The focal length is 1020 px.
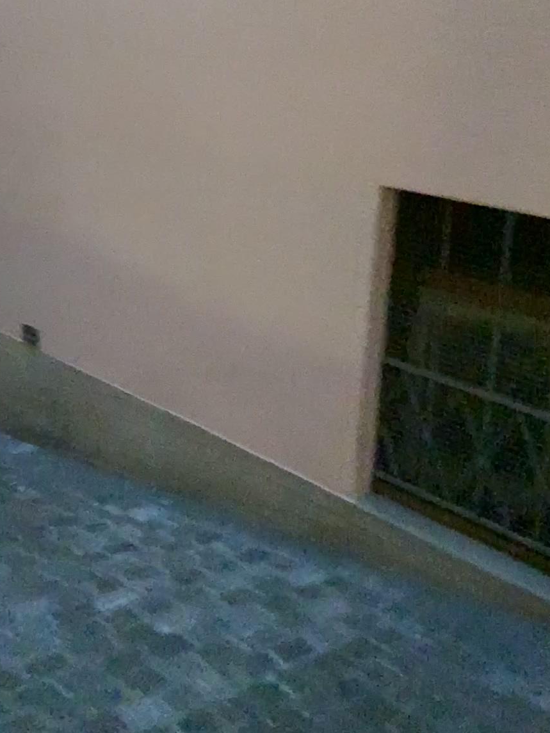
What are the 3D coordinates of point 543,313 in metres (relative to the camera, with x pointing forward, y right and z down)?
(2.65, 0.70, -0.14)

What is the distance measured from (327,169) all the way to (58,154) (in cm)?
137

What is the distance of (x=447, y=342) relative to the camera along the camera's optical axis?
2.95m

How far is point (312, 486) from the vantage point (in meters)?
3.19

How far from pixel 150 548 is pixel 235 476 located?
40cm

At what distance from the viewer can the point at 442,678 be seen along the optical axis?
8.00 ft

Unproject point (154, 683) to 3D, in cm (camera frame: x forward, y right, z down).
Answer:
(246, -28, 73)

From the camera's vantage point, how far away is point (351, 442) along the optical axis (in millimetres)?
3031

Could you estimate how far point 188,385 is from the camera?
11.6ft

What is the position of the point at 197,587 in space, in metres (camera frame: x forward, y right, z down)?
(2.93, -0.21, 0.61)

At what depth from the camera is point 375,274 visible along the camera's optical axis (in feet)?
9.41

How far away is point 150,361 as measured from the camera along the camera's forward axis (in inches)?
144

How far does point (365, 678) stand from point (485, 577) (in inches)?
19.9

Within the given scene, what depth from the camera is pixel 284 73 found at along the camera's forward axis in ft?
9.60

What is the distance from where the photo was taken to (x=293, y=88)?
291 centimetres
